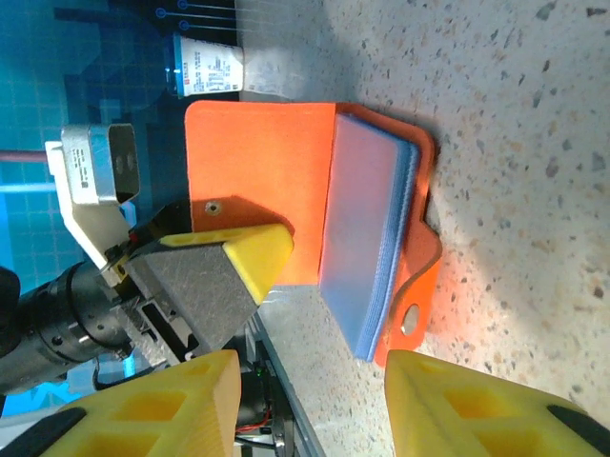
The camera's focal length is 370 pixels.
the camera and pixel (13, 120) less than 10 inches apart? Answer yes or no.
Answer: No
Is pixel (39, 234) in front of the holder seen at (257, 162), as seen from the camera? Answer yes or no.
Answer: No
I need the actual distance from the holder seen at (257, 162) to pixel (456, 62), not the on-screen one. I need it in inches.
Answer: I'd say 3.7 inches.
